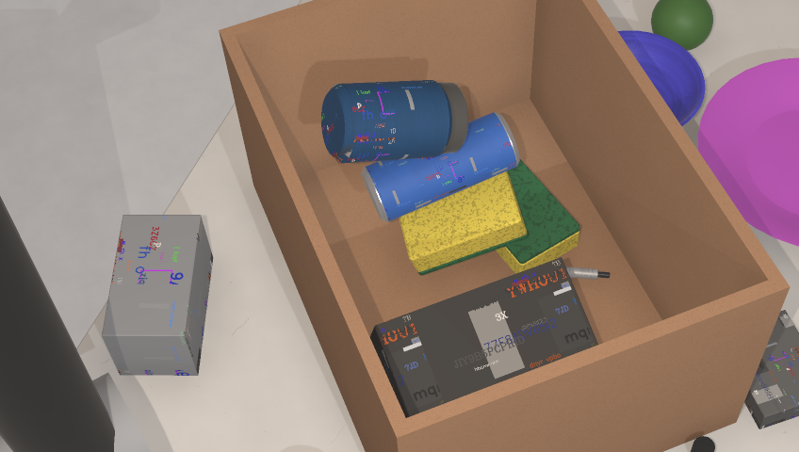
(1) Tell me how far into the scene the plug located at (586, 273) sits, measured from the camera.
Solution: 118.3 cm
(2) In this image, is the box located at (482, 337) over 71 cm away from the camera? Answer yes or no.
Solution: yes
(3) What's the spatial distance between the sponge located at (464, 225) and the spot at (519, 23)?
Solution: 20.0 cm
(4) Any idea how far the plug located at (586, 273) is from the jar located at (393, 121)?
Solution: 24.6 cm
